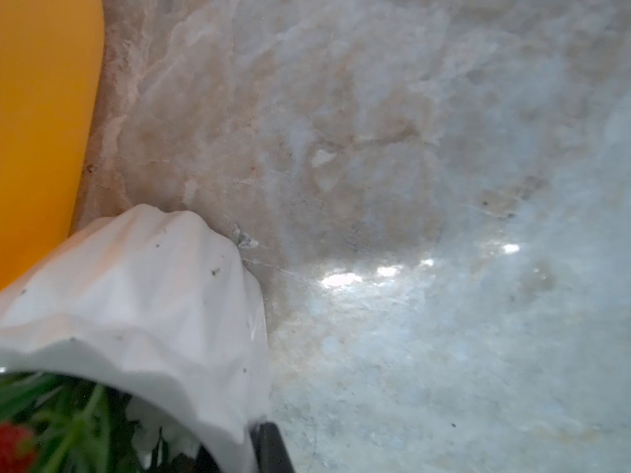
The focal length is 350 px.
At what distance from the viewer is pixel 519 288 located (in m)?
0.149

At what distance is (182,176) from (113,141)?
0.035 m

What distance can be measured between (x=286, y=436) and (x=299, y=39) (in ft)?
0.587

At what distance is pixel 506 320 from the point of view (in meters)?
0.154

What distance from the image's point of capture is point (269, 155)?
0.458 ft

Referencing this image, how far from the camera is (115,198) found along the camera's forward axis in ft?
0.493

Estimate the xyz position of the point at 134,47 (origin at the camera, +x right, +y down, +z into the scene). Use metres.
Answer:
(-0.073, -0.071, 0.130)

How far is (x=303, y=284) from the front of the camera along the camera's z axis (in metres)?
0.158

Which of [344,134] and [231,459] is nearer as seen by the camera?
[231,459]

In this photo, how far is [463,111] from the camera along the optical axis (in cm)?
13.1

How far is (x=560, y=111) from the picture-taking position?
12.9 centimetres

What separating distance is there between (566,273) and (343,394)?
10.1 centimetres

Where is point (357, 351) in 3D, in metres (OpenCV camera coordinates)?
(0.017, 0.049, 0.166)

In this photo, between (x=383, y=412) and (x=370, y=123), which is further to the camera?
(x=383, y=412)

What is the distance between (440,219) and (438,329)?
45 millimetres

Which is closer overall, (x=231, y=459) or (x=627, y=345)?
(x=231, y=459)

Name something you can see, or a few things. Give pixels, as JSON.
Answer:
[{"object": "white flower pot", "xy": [137, 309]}]

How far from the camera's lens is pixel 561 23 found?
0.398 ft
